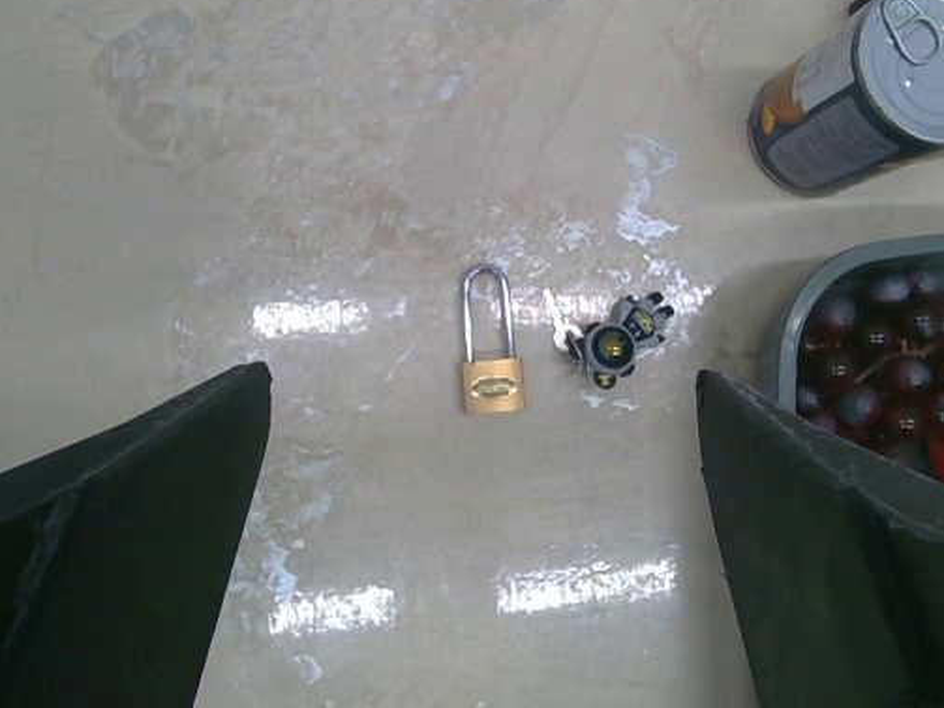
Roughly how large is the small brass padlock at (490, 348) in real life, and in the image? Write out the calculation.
True size ≈ 7.4 cm
Endpoints: (486, 265), (494, 411)
Apparent size = √((494 − 486)² + (411 − 265)²) = 146 px
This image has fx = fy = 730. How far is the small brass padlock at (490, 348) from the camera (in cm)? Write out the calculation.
Depth = focal length × true size ÷ apparent size = 730 × 7.4 ÷ 146 = 37.0 cm
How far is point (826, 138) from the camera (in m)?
0.338
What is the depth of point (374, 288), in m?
0.368
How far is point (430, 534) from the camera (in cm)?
35.8
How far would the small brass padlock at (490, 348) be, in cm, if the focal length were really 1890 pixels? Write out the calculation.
Depth = focal length × true size ÷ apparent size = 1890 × 7.4 ÷ 146 = 95.8 cm
